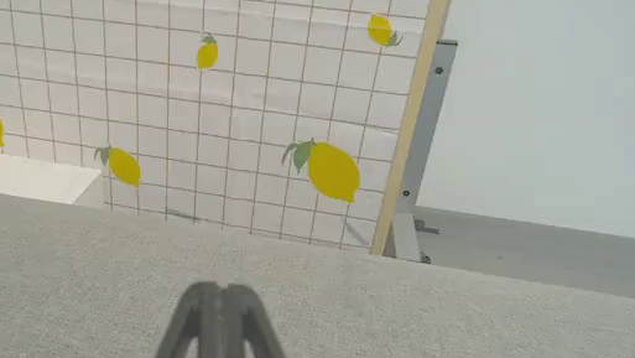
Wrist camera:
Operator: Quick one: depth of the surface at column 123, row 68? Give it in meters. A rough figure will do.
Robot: 0.87 m
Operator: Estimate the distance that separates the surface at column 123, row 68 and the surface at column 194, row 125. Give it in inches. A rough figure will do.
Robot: 5 in
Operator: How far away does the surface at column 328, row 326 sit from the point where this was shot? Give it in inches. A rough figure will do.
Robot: 14 in
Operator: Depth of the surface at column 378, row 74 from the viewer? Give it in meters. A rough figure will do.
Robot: 0.84 m
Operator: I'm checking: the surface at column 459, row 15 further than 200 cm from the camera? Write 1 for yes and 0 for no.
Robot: 0
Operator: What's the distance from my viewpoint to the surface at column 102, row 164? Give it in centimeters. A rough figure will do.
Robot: 93 cm
